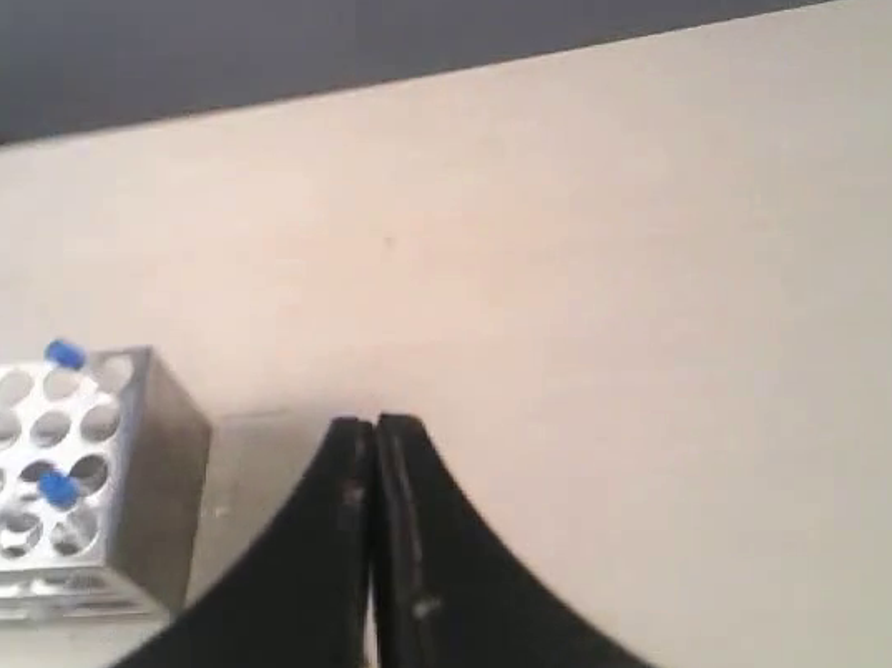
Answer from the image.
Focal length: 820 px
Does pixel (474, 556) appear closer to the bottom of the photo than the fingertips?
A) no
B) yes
B
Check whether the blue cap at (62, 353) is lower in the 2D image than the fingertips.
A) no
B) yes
A
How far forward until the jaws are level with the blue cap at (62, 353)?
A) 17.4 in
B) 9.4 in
B
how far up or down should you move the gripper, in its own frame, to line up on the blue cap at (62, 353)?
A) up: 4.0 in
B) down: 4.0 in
B
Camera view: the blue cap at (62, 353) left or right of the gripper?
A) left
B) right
A
